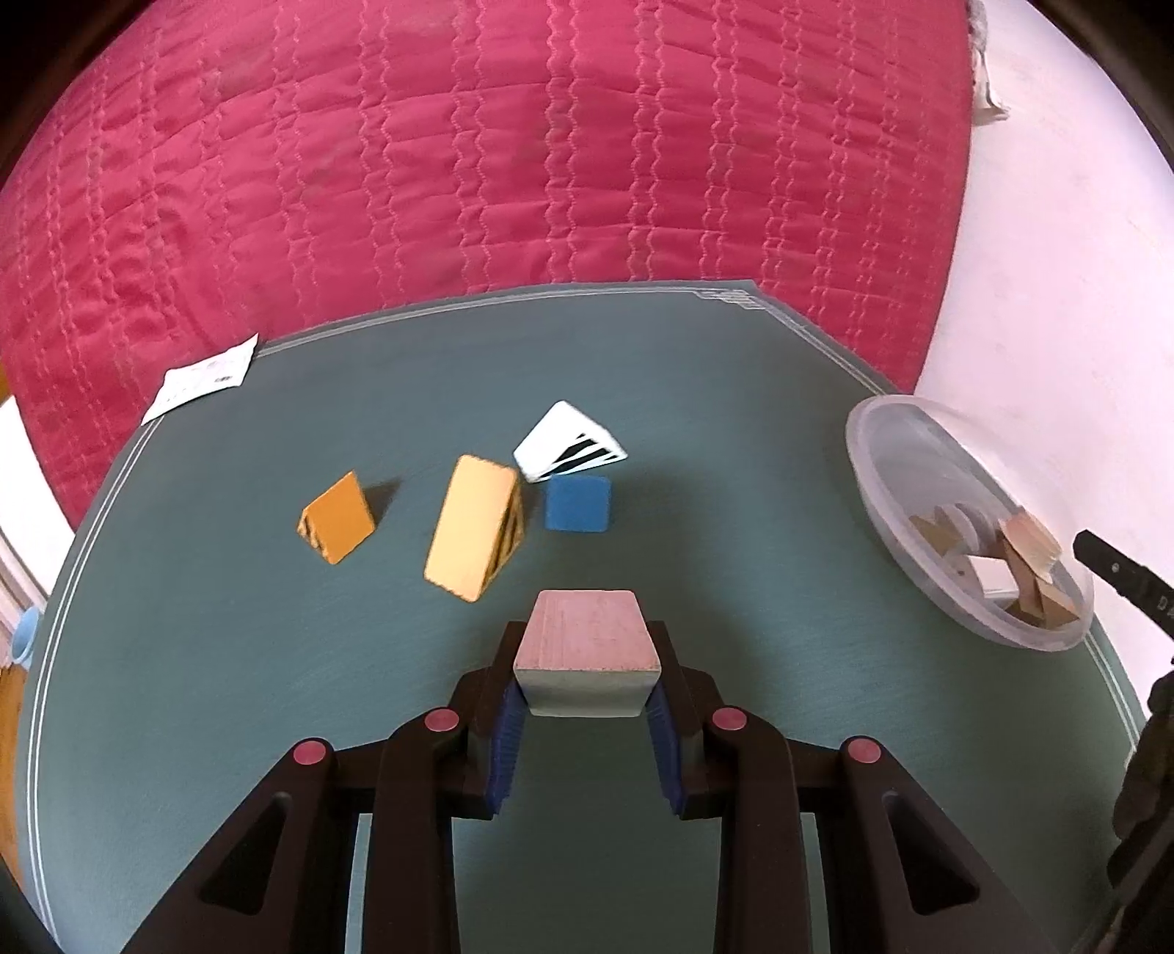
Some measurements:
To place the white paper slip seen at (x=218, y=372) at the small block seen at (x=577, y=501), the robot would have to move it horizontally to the right in the image.
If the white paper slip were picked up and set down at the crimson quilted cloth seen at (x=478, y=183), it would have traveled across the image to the right.
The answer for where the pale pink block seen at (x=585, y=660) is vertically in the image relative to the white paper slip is down.
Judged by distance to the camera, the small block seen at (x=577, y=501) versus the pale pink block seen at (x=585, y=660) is farther.
